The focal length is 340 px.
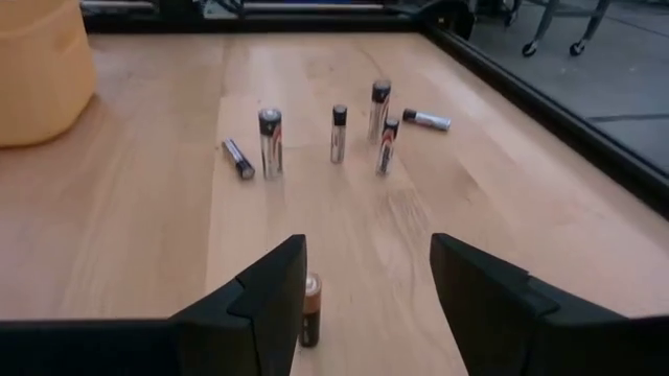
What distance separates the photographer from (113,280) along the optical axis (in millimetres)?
169

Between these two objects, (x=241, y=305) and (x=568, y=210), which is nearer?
(x=241, y=305)

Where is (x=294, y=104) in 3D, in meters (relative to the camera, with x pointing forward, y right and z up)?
(0.326, -0.041, 0.080)

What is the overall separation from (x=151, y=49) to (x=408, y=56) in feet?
1.084

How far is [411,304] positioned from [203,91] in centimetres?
28.7

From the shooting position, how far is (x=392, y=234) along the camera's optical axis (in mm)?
205

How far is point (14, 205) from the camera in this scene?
204mm

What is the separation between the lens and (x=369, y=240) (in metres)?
0.199

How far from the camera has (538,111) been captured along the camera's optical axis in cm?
33.0

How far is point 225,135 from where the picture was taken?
27.8 centimetres

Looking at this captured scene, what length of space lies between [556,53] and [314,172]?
378.0 cm

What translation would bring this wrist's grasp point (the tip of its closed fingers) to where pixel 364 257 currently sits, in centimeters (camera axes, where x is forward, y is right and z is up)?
(8.1, 0.5, -2.1)

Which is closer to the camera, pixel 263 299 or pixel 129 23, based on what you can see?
pixel 263 299

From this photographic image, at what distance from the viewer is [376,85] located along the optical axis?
253mm

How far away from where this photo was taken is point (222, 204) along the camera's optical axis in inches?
8.50

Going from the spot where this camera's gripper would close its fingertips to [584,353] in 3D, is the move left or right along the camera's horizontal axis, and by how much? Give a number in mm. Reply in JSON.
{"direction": "right", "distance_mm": 25}

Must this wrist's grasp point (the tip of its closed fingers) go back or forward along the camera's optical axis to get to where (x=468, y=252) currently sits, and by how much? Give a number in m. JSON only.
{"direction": "back", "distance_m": 0.017}

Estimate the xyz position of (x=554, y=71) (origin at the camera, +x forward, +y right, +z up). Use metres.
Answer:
(2.778, 1.811, 0.964)

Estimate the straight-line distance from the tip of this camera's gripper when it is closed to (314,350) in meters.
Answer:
0.069

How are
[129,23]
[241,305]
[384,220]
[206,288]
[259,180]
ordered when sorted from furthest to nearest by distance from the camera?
[129,23] > [259,180] > [384,220] > [206,288] > [241,305]

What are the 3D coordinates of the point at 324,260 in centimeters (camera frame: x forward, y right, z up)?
(18.6, -0.6, -4.0)

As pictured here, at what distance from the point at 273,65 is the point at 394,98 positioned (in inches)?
6.11

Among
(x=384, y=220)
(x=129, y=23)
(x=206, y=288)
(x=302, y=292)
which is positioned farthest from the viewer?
(x=129, y=23)

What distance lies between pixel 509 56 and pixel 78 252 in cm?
351.4

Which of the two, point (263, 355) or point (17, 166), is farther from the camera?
point (17, 166)

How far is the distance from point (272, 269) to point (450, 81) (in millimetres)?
379

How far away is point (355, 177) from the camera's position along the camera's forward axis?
0.245 meters
